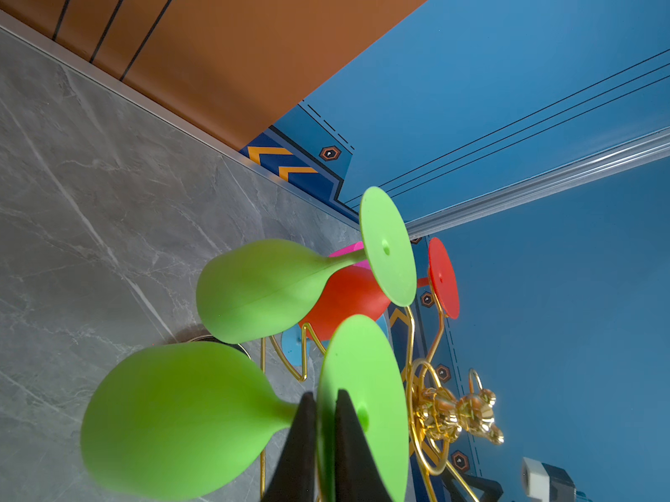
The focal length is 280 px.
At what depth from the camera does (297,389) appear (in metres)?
0.492

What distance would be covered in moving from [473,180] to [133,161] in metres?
0.735

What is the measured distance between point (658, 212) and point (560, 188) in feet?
0.580

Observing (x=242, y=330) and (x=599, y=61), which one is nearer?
(x=242, y=330)

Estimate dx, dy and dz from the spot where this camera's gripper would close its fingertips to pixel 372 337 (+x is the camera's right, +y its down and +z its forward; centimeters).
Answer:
(2.0, -1.4, 3.1)

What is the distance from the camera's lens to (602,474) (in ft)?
1.966

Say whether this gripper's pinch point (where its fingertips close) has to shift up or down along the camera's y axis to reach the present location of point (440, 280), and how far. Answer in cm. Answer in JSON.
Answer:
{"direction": "up", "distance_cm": 2.3}

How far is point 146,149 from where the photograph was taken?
0.381m

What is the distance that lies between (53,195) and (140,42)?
0.214 m

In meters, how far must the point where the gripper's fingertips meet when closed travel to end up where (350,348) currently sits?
0.022

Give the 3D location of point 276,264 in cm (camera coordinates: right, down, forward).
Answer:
(-4.5, 1.0, 21.2)

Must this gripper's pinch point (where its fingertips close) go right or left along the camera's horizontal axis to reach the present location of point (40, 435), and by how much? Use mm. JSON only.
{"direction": "left", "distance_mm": 255}

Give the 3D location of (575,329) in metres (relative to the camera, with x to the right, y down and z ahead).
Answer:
(0.550, 0.167, 0.669)

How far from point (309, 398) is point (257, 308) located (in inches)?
5.23

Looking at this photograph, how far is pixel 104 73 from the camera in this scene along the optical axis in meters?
0.362

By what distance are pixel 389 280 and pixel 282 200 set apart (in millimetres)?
462

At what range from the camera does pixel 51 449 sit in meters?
0.245

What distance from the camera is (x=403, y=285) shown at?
18.3cm

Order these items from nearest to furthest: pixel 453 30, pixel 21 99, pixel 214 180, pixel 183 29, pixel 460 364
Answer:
1. pixel 21 99
2. pixel 183 29
3. pixel 453 30
4. pixel 214 180
5. pixel 460 364

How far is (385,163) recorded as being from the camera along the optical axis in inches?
25.37

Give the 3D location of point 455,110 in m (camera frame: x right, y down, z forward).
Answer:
(0.221, -0.243, 0.523)

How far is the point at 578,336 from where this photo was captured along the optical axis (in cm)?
66.4

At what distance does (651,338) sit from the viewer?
0.599 m

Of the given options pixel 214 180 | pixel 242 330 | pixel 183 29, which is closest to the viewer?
pixel 242 330

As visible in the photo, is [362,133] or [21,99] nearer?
[21,99]

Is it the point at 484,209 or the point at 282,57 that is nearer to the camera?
the point at 282,57

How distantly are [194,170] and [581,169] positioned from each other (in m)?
0.866
